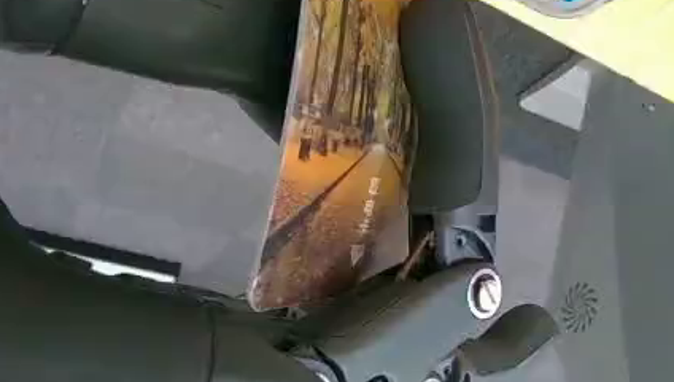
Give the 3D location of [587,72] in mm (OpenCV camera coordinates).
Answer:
(521, -246, 1371)

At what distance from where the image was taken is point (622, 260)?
3.798 feet

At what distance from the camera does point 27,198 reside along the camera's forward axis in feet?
7.55

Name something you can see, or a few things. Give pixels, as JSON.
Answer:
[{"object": "card", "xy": [352, 42]}]

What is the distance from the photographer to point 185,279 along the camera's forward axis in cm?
289.0

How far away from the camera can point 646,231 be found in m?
1.21

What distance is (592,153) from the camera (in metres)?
1.29

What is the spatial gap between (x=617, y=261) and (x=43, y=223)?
1986mm

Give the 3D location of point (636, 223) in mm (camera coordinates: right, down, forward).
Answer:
(547, 60, 1204)

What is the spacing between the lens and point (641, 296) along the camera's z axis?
3.762 ft

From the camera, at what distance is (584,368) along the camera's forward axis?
1157 mm

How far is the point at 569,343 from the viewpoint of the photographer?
3.956 feet
